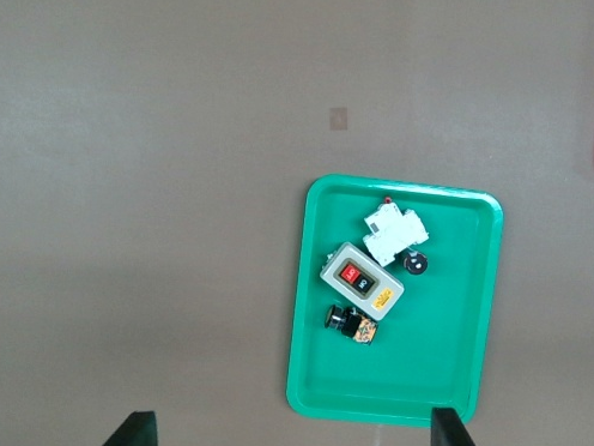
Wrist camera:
depth reading for the point at column 381, row 317: 0.589 meters
lens-to-point at column 593, row 426 distance: 0.643 meters
the point at column 84, row 77–the point at column 19, row 42 distance: 0.091 meters
the point at column 197, row 393 to the point at column 349, row 179 dist: 0.367 meters
